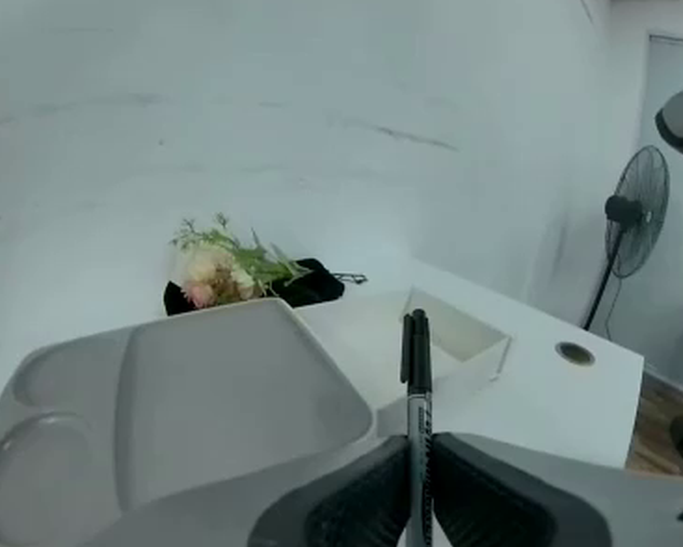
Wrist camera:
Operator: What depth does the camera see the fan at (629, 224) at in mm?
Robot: 1071 mm
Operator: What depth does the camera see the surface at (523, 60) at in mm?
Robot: 757 mm
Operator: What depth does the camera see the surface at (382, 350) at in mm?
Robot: 353 mm
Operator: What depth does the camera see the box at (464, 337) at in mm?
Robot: 325 mm
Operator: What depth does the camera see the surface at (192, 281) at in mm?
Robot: 393 mm
